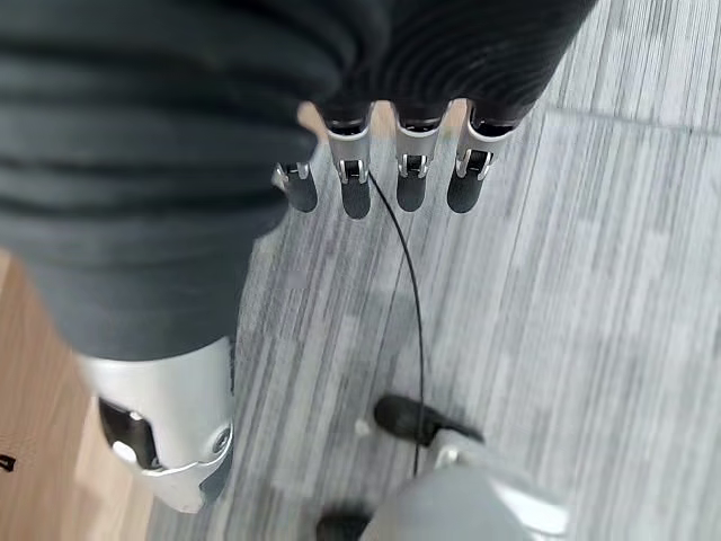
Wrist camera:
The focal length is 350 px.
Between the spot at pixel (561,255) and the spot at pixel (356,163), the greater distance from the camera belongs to the spot at pixel (561,255).
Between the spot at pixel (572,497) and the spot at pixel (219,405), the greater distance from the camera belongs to the spot at pixel (572,497).
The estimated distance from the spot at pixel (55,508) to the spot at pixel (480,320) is 30 inches.
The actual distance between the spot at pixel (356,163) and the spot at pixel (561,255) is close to 21 inches.
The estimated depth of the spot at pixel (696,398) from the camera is 21 inches.
